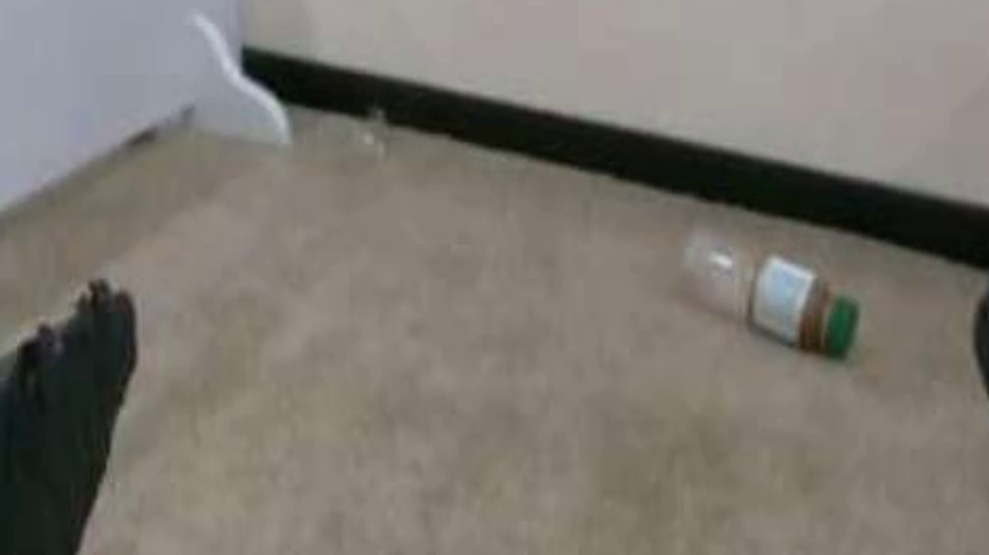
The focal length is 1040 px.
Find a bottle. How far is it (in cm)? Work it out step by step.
Pixel: (777, 294)
Edge pixels: (684, 257), (856, 331)
Apparent span = sqrt((856 - 684)^2 + (331 - 257)^2) = 187 px
Physical span ≈ 17.9 cm
Distance = focal length * physical span / apparent span = 1040 * 17.9 / 187 = 99.6 cm
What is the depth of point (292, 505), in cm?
74.9
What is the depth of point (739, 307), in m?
1.002
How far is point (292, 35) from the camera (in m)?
1.372
